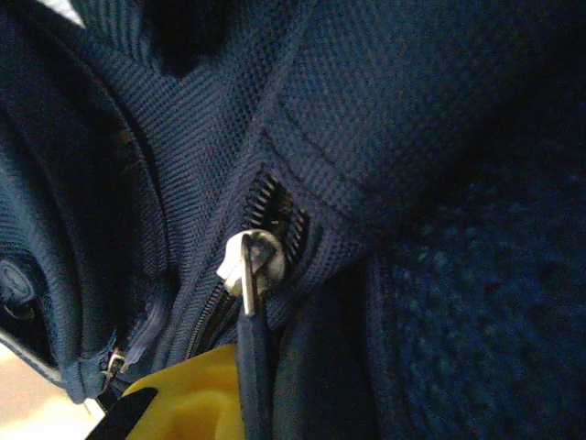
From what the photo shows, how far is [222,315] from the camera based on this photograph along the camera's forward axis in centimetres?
10.5

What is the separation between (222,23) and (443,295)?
0.225 feet

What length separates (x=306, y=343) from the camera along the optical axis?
0.214 feet

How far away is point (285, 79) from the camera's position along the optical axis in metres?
0.068

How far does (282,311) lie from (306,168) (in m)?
0.036

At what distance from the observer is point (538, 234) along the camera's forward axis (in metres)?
0.050

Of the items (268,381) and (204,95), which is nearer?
(268,381)

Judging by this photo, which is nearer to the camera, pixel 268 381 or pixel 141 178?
pixel 268 381

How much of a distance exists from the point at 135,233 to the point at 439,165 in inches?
4.08

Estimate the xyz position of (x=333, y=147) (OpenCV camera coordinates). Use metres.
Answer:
(0.008, -0.013, 0.065)

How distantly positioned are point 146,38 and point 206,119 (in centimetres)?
2.4

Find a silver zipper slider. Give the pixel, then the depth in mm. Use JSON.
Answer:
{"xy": [255, 261], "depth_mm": 83}

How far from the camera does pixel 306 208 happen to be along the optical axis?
7.2 cm

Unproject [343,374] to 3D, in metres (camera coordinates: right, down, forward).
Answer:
(0.009, 0.027, 0.062)

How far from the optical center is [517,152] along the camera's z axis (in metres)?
0.058

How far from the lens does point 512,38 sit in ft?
0.165

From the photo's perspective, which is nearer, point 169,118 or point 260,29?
point 260,29

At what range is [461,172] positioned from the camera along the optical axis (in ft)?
0.211
